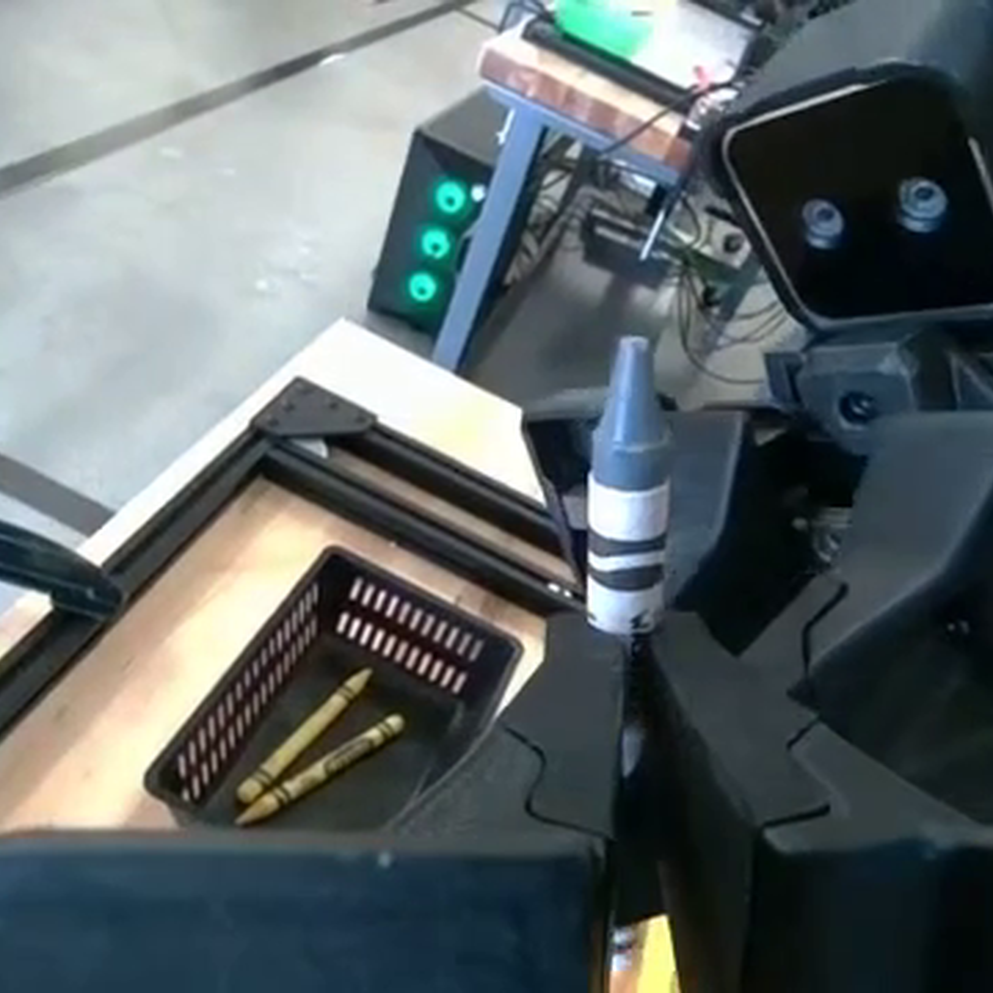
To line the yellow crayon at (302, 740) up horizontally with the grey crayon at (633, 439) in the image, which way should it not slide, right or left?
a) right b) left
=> b
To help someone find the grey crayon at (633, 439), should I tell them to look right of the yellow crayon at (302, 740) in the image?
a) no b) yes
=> b
